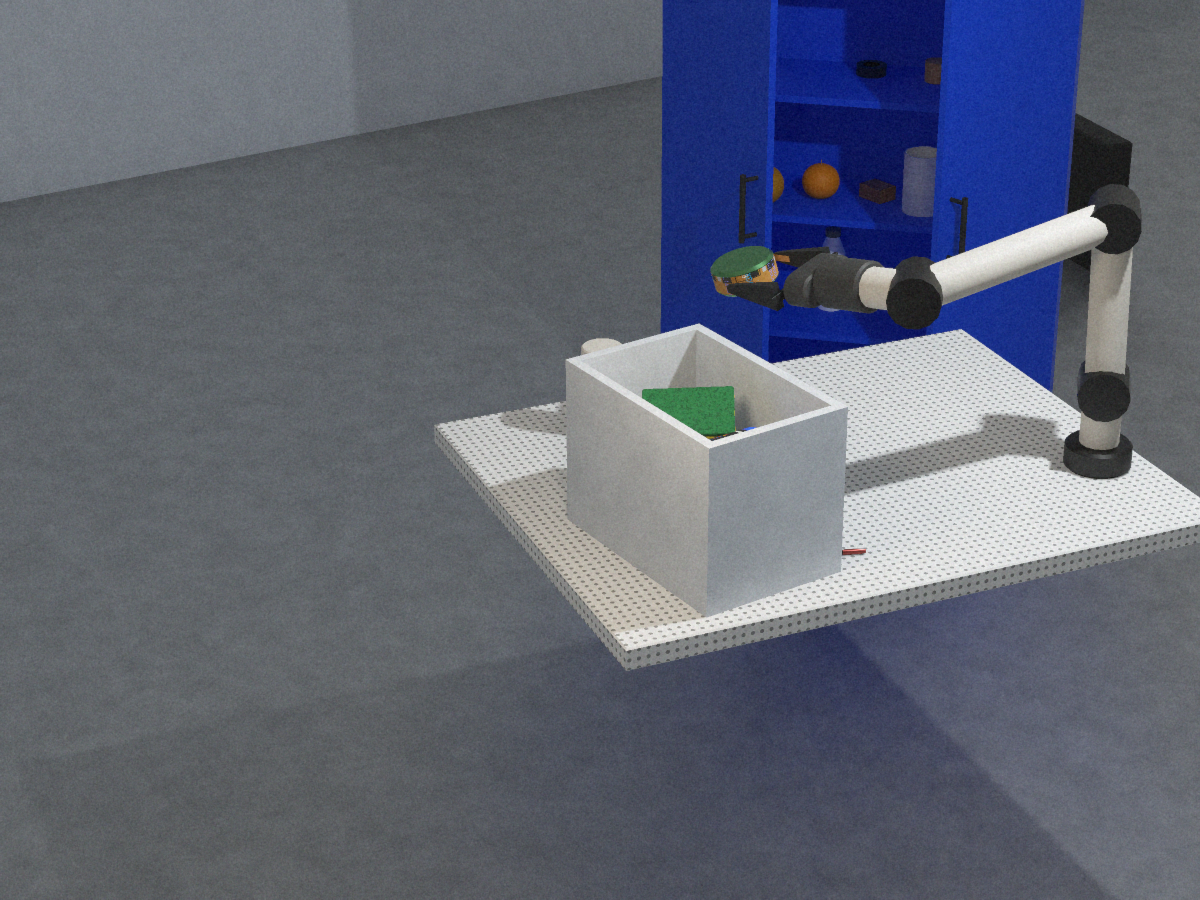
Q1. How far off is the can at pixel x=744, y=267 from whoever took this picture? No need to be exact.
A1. ~11 ft

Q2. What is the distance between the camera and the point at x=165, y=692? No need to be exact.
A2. ~13 ft

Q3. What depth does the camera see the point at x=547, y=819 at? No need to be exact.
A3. ~12 ft

